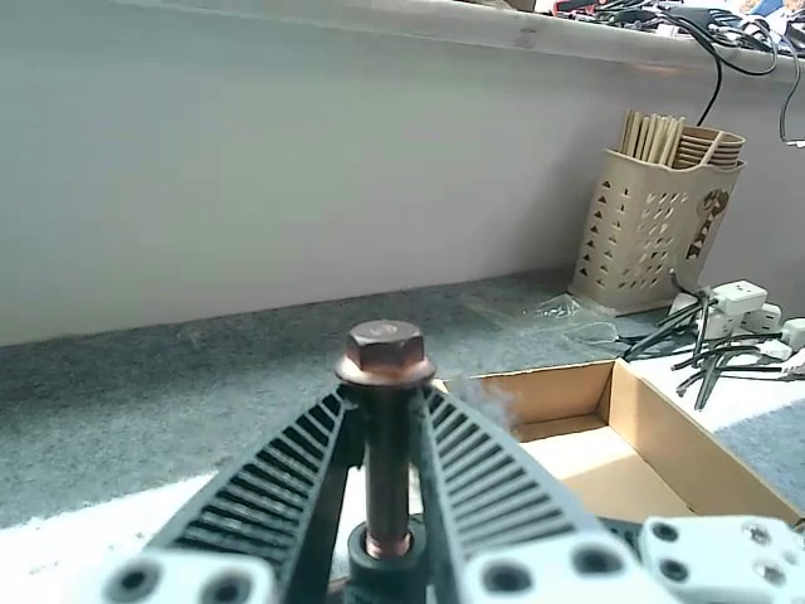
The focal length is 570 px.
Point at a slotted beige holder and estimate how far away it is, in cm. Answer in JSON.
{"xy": [655, 217], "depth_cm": 55.7}
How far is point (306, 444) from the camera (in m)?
0.11
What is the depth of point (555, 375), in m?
0.40
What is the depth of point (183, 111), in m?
0.41
